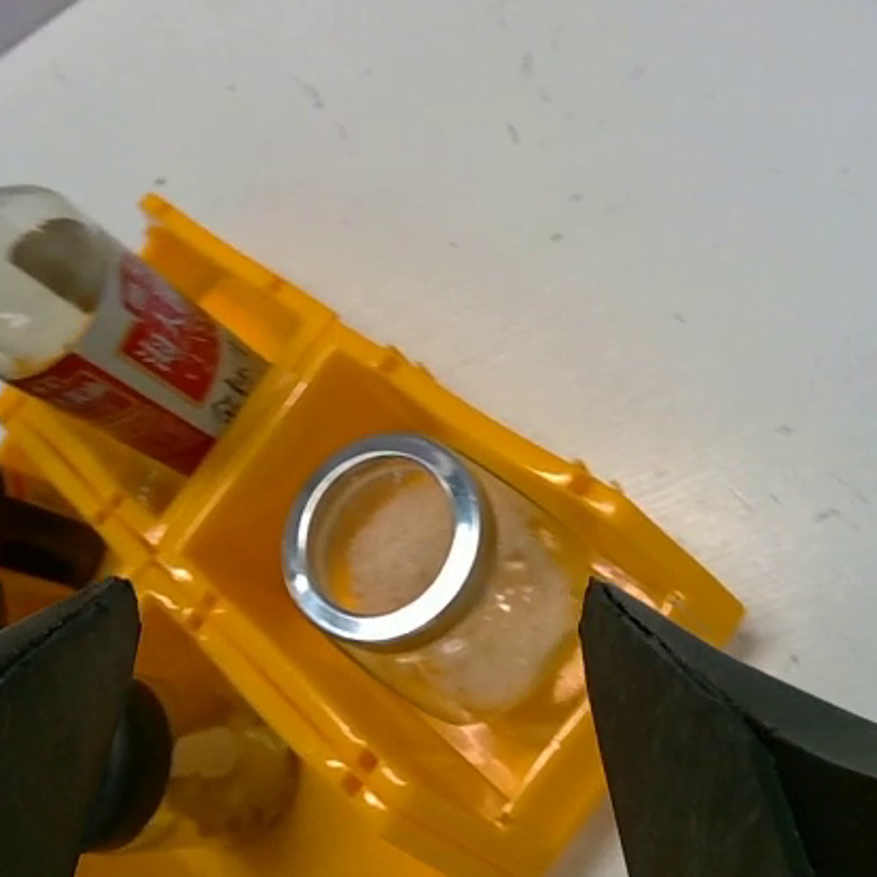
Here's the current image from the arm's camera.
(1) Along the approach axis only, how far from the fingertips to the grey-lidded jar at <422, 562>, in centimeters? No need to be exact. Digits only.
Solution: 6
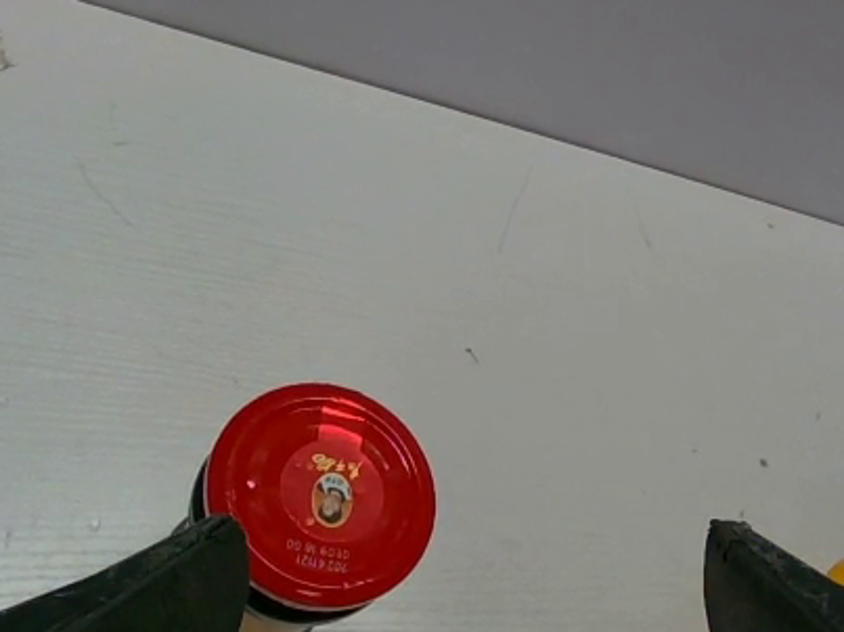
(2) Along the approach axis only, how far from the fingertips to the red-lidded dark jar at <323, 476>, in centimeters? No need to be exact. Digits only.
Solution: 6
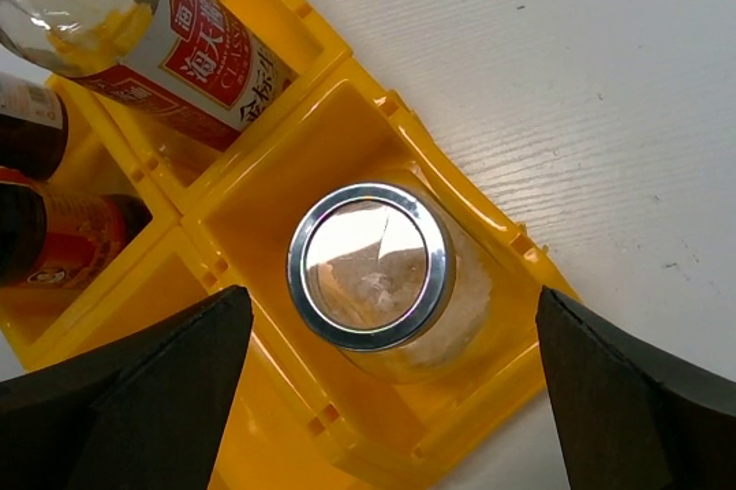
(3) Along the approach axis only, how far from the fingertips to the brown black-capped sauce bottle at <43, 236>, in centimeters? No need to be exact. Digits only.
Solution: 8
